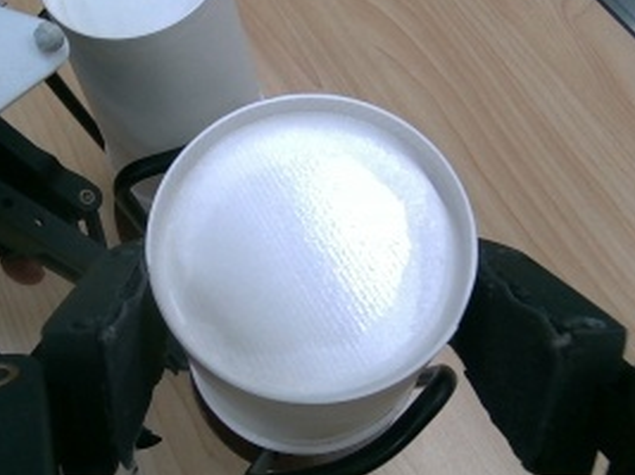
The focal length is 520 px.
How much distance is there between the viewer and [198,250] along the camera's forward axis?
86 millimetres

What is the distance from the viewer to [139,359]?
3.02 inches

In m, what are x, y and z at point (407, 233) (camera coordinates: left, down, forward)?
(-0.015, -0.001, 0.089)

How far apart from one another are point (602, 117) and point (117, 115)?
0.285 m

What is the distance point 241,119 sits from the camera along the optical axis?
9.1 cm

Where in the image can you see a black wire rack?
[334,466]

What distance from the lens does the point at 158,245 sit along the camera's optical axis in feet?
0.276

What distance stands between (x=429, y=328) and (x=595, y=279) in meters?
0.245

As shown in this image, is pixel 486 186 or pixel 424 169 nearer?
pixel 424 169

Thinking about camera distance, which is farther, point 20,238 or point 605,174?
point 605,174

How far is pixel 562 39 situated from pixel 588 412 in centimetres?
33.3

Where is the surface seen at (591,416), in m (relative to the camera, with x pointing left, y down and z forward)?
(-0.037, 0.025, 0.075)

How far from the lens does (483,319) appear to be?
88 millimetres

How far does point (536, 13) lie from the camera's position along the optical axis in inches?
13.96

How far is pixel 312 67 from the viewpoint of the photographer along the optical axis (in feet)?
1.099

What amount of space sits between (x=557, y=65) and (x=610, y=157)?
0.068 m

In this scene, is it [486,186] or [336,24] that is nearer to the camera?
[486,186]

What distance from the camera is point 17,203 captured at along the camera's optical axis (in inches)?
5.59
